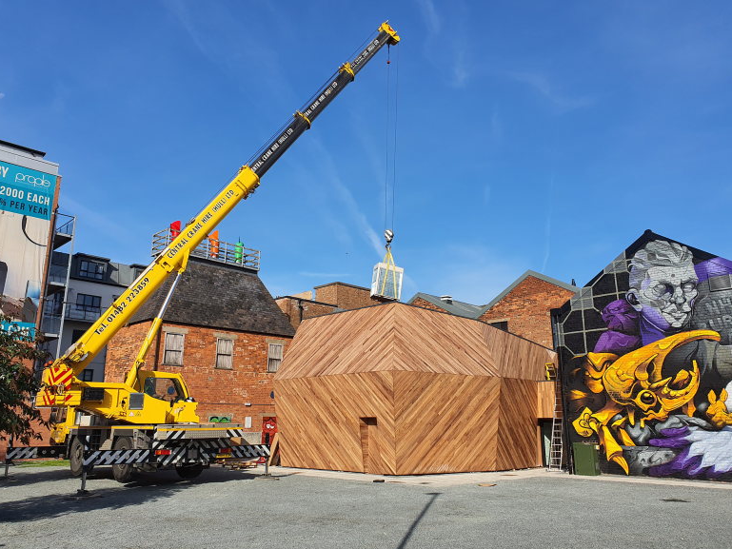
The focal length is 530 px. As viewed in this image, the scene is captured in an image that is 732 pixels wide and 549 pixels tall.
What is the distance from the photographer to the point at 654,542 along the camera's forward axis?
695cm

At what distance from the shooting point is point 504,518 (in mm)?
8529

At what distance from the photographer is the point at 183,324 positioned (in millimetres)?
23499

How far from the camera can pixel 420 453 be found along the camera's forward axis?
1536cm

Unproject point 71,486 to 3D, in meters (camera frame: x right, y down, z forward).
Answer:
(-6.77, 4.89, 12.10)

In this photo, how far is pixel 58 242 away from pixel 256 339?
11.7 meters

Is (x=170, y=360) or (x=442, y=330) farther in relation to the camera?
(x=170, y=360)

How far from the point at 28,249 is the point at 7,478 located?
12696 millimetres

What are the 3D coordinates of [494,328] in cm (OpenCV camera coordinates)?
(452, 191, 1869)

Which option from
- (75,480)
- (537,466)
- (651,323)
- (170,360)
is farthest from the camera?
(170,360)

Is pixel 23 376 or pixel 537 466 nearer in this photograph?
pixel 23 376

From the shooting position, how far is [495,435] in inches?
654

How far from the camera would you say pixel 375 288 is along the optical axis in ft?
68.6

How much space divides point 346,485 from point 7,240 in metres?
19.0

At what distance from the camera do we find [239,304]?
1047 inches

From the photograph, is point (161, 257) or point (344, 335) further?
point (344, 335)

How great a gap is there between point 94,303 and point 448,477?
30063 millimetres

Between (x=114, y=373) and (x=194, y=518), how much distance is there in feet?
60.6

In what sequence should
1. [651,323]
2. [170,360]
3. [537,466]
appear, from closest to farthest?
[651,323] → [537,466] → [170,360]

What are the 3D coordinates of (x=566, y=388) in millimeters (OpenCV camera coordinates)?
(6541, 3725, 17324)

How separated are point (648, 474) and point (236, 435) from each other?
11785 mm

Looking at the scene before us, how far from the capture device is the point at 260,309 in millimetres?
27482

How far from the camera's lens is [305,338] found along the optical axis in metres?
19.3
